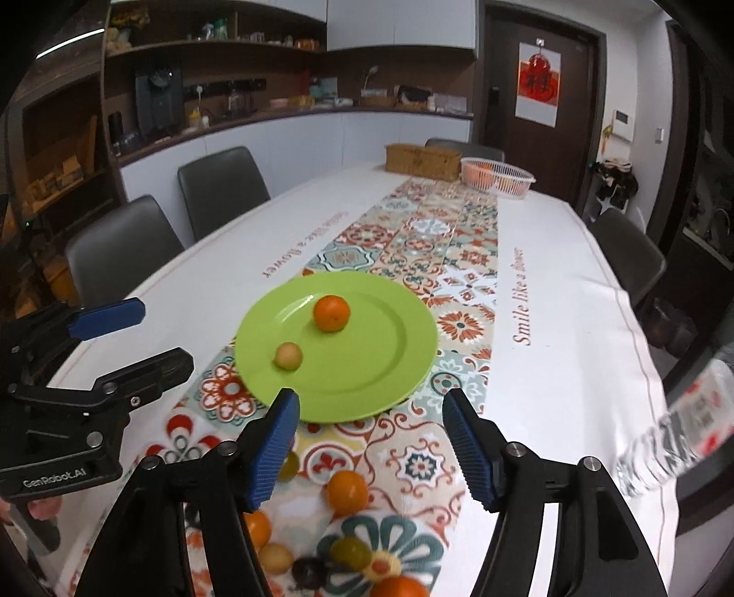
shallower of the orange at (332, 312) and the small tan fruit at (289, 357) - the small tan fruit
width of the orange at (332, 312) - 41 mm
